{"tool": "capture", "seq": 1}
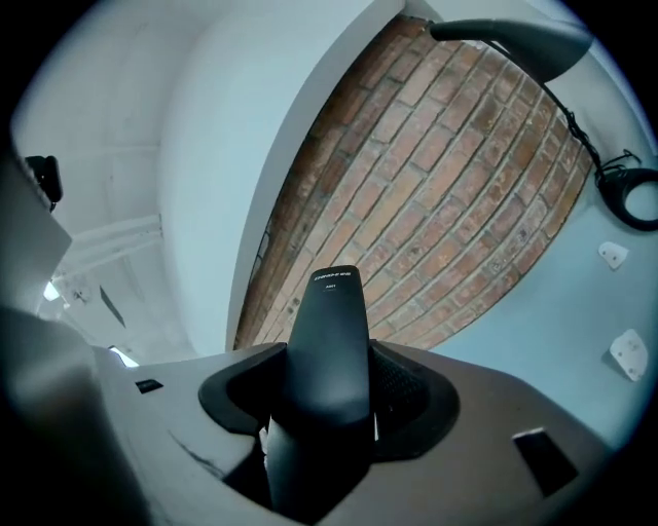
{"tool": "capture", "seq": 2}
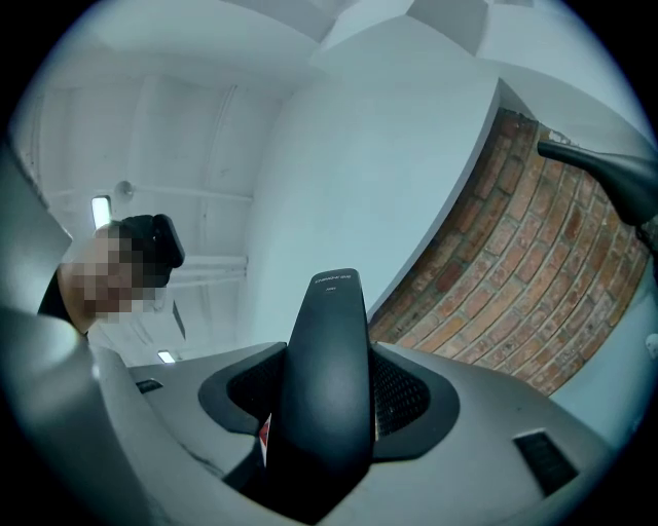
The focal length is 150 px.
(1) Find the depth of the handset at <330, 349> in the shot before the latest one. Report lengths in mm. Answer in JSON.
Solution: {"answer_mm": 87}
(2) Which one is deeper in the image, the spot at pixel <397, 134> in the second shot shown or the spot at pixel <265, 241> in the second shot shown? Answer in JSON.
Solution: {"answer": "spot at pixel <265, 241> in the second shot shown"}
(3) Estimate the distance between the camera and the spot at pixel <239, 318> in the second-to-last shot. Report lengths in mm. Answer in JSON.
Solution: {"answer_mm": 947}
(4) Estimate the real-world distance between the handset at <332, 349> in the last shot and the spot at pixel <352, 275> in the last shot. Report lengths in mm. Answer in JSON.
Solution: {"answer_mm": 65}
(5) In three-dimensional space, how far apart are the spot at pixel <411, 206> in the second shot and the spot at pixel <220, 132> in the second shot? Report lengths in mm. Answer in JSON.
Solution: {"answer_mm": 1783}
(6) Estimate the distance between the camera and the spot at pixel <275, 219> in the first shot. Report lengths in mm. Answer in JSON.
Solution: {"answer_mm": 536}
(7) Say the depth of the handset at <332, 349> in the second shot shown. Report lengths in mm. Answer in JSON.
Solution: {"answer_mm": 96}
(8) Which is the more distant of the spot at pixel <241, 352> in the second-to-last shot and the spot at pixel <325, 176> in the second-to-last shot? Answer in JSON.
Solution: {"answer": "spot at pixel <325, 176> in the second-to-last shot"}
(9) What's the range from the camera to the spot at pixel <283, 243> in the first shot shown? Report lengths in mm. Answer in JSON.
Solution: {"answer_mm": 554}
